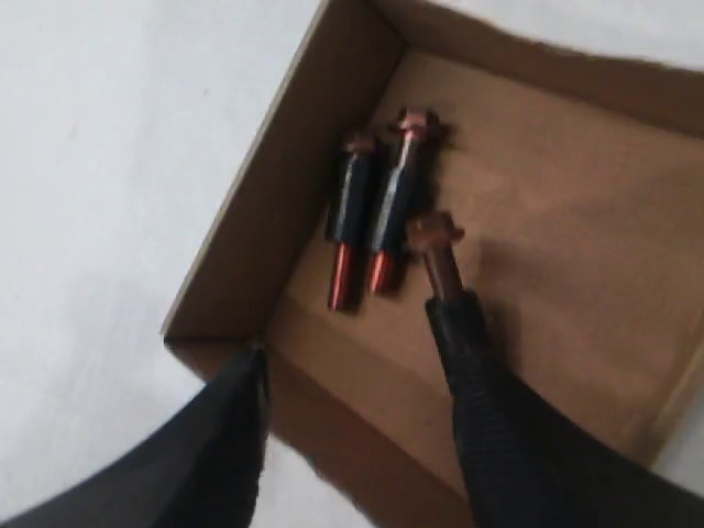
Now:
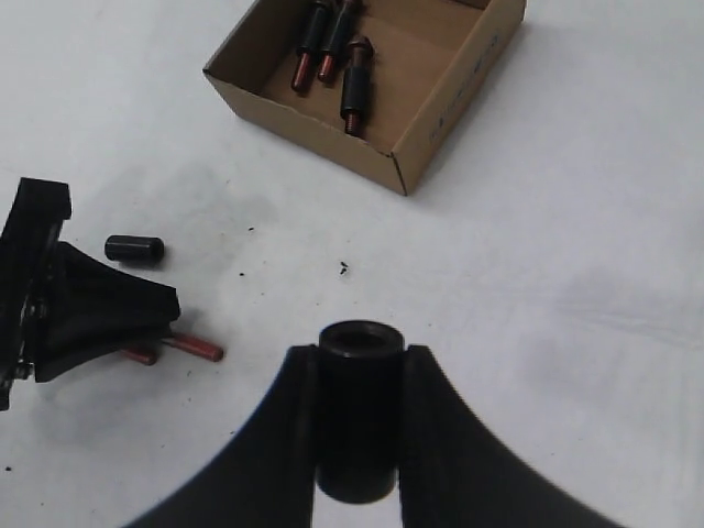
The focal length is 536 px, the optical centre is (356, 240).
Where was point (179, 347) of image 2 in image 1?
out of view
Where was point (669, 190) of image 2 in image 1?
out of view
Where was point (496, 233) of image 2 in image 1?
out of view
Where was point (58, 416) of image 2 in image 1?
out of view
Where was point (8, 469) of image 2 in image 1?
out of view
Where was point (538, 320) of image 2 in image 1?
out of view
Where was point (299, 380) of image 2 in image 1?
on the gripper
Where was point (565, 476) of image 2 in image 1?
out of view
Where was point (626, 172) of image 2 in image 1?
out of view
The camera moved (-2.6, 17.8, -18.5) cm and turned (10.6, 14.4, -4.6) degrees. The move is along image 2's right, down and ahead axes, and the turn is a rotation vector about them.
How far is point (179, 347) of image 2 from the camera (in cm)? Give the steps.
In image 1: out of view, so can't triangulate
Depth ≈ 33.5 cm
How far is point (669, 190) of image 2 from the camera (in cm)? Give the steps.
In image 1: out of view, so can't triangulate
Depth ≈ 31.1 cm
